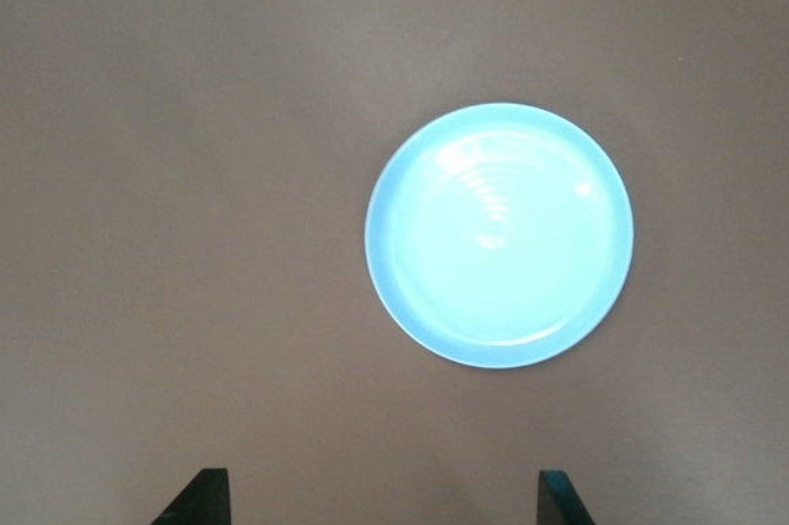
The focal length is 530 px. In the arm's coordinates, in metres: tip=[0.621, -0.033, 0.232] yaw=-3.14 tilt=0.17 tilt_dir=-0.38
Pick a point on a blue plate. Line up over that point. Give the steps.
Blue plate: pixel (500, 235)
Spot straight below the gripper: (453, 375)
Offset right in the picture ≈ 0.036 m
Offset up in the picture ≈ 0.104 m
Picture right, in the arm's axes = (cos(yaw), sin(yaw)) = (cos(-3.14), sin(-3.14)) = (-1.000, -0.002)
Picture up, in the arm's axes = (-sin(yaw), cos(yaw)) = (0.002, -1.000)
Move = offset right × picture right + offset up × picture up = 0.036 × (-1.000, -0.002) + 0.104 × (0.002, -1.000) = (-0.036, -0.104) m
Goal = tip + move = (0.621, -0.033) + (-0.036, -0.104) = (0.585, -0.137) m
Length of the move = √((-0.036)² + (-0.104)²) = 0.110 m
Lined up to begin with (within 0.02 m)? 0.110 ≥ 0.02, so no
